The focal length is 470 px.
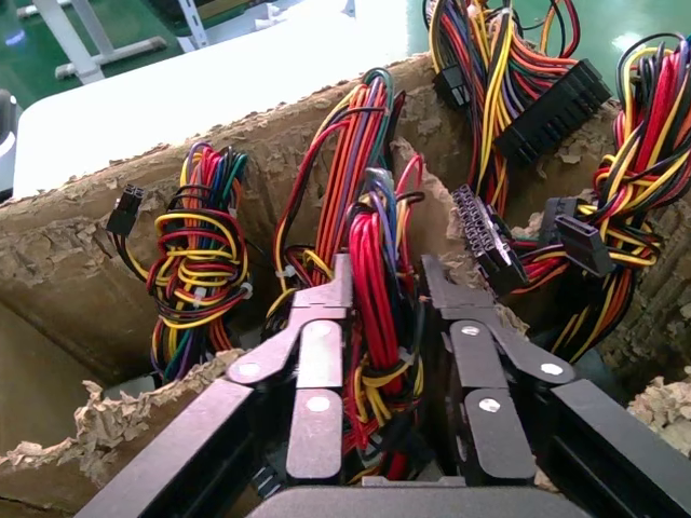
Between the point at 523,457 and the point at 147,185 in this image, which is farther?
the point at 147,185

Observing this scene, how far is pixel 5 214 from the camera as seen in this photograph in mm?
206

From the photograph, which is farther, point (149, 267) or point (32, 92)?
point (32, 92)

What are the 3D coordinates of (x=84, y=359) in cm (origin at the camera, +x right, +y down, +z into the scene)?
(-14.7, 5.7, 26.7)

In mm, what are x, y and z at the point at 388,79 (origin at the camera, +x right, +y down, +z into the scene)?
(19, -80, 209)

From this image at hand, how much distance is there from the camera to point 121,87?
0.81 meters

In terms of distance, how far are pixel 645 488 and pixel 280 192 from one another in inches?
7.97

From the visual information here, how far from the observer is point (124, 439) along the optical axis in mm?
175

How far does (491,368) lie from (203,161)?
0.511ft

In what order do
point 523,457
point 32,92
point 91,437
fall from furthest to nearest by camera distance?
point 32,92 → point 91,437 → point 523,457

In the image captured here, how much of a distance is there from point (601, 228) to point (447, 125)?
0.11 m

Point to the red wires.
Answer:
(370, 249)

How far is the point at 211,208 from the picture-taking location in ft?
0.68

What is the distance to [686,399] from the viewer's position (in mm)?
148

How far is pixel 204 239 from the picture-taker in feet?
0.69

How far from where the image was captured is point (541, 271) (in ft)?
0.61

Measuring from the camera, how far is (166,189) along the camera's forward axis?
8.68 inches

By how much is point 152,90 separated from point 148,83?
0.03m
